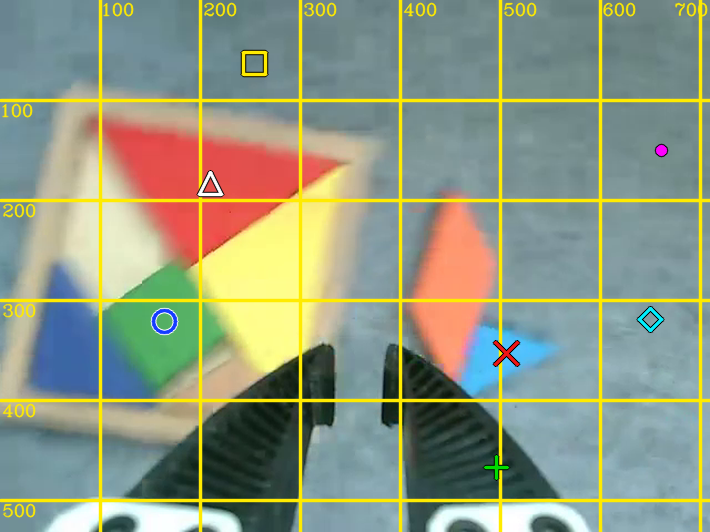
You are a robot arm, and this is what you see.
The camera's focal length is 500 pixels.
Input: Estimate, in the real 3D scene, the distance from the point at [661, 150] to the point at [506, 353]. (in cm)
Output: 10.7
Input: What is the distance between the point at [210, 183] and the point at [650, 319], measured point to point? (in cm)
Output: 18.6
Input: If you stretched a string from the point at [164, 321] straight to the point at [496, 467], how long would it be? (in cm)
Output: 14.3
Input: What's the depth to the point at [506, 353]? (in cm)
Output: 19.6
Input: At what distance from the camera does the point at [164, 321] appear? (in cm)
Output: 18.9
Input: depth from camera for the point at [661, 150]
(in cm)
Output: 20.9
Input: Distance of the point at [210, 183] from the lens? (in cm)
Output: 19.1
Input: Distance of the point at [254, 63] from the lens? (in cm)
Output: 20.1
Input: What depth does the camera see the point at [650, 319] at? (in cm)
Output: 20.8
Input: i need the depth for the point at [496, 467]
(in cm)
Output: 8.6
